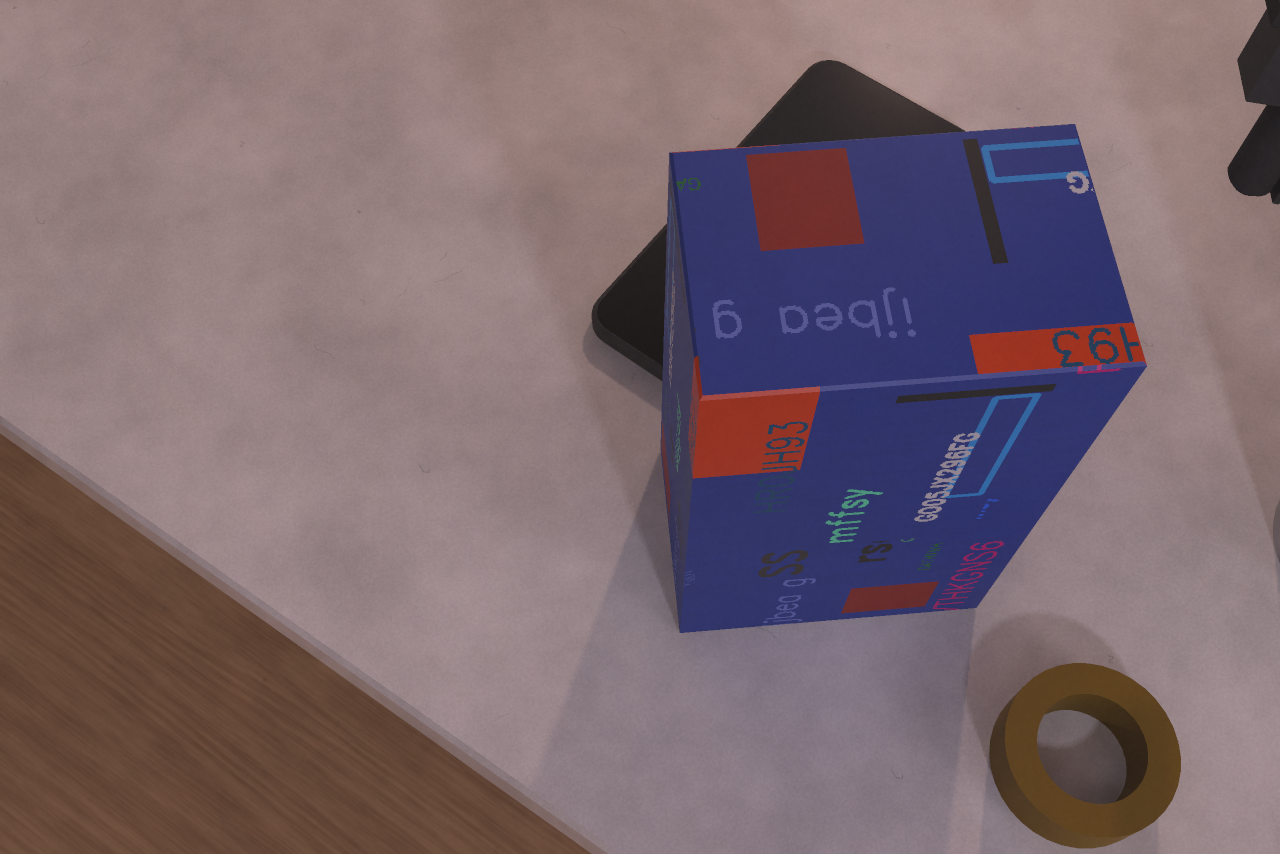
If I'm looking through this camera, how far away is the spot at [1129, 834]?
The z-distance from the camera to the spot at [1129, 834] is 37.0cm.
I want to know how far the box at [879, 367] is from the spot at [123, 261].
The Euclidean distance from the box at [879, 367] to the spot at [123, 261] measures 31.8cm.
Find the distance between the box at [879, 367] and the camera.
The box at [879, 367] lies at roughly 27.7cm from the camera.
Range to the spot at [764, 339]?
The spot at [764, 339] lies at roughly 28.0cm from the camera.
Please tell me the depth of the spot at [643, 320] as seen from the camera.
Relative to the camera, the spot at [643, 320] sits at a depth of 45.9cm.
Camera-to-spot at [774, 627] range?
In this image, the depth of the spot at [774, 627] is roughly 41.8cm.
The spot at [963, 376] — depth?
The camera is separated from the spot at [963, 376] by 27.6cm.
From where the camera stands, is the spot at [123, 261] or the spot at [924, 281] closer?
Looking at the spot at [123, 261] and the spot at [924, 281], what sits nearer the lens is the spot at [924, 281].
